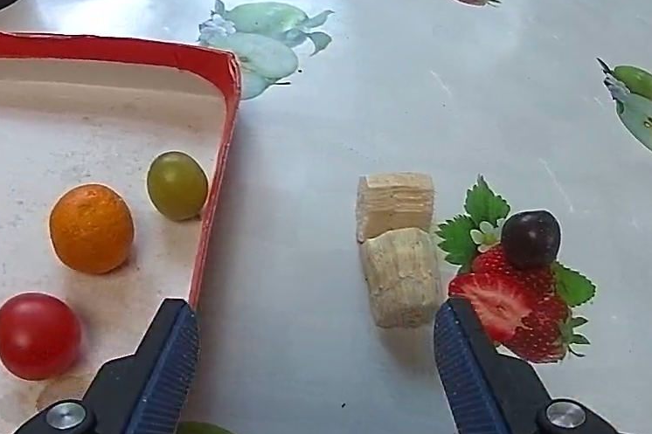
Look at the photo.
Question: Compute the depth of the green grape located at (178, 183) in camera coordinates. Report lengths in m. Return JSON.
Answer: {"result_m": 0.211}

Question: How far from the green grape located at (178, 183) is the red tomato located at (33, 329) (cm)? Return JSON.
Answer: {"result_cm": 8.2}

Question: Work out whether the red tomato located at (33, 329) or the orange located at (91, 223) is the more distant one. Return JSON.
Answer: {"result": "orange"}

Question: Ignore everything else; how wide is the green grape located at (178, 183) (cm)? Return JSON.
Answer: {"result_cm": 2.5}

